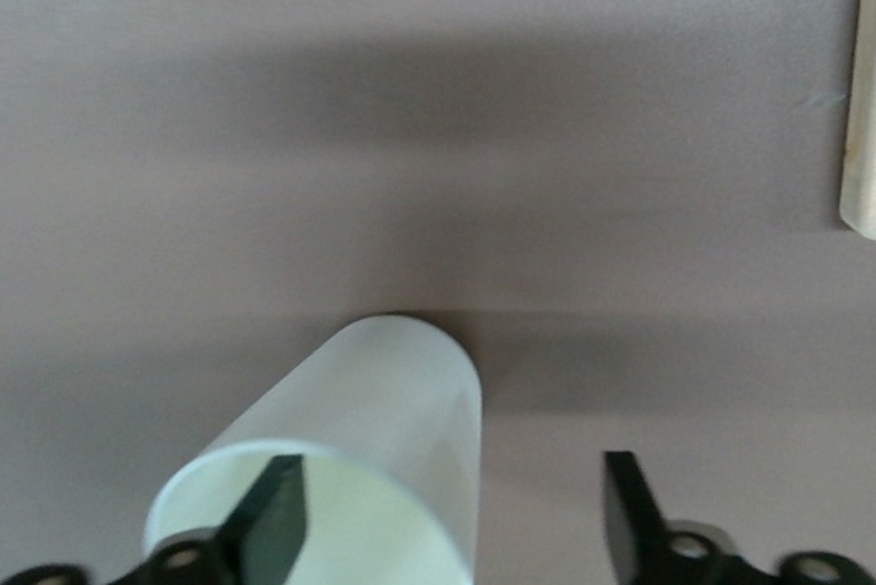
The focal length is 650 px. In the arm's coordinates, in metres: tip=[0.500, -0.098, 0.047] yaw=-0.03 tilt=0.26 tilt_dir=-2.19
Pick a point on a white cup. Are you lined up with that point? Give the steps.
White cup: pixel (380, 410)
Going straight down, the gripper lands at: (459, 459)
Gap right in the image ≈ -0.017 m
Gap up in the image ≈ 0.022 m
Image right, in the arm's axes = (cos(yaw), sin(yaw)) = (cos(-0.03), sin(-0.03)) = (1.000, -0.030)
Image up, in the arm's axes = (-sin(yaw), cos(yaw)) = (0.030, 1.000)
Move = gap right × image right + gap up × image up = -0.017 × (1.000, -0.030) + 0.022 × (0.030, 1.000) = (-0.016, 0.023) m
New position = tip + move = (0.500, -0.098) + (-0.016, 0.023) = (0.484, -0.075) m
Length of the move = √((-0.016)² + 0.023²) = 0.028 m
Lined up (within 0.02 m)? 0.028 ≥ 0.02, so no
